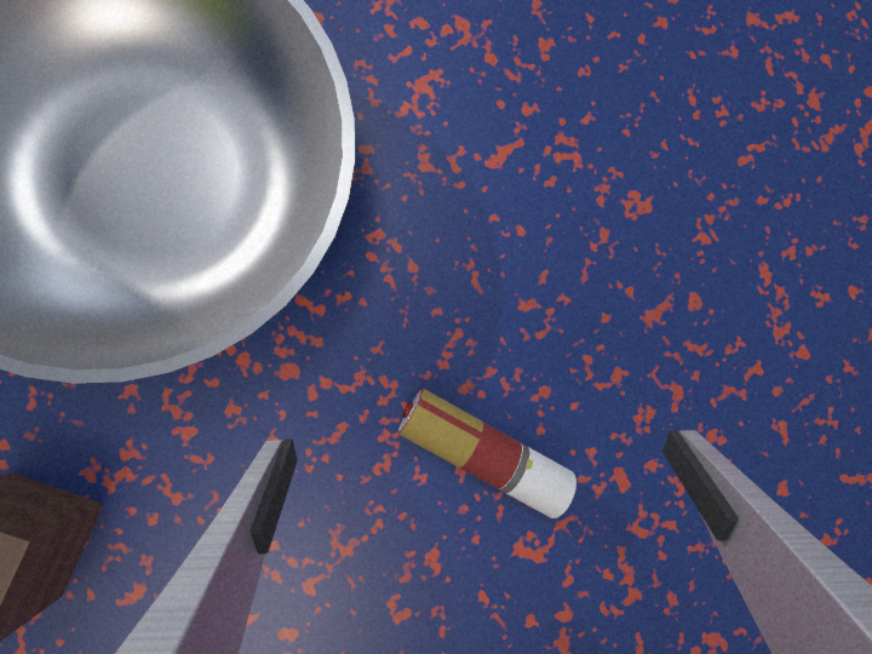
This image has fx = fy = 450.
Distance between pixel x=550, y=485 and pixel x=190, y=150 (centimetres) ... 14 centimetres
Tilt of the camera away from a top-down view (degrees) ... 7°
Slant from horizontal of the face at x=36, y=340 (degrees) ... 55°
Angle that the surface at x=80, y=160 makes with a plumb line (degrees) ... 90°
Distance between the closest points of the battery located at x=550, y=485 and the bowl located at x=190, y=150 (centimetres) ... 4 centimetres
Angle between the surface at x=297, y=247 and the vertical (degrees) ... 40°
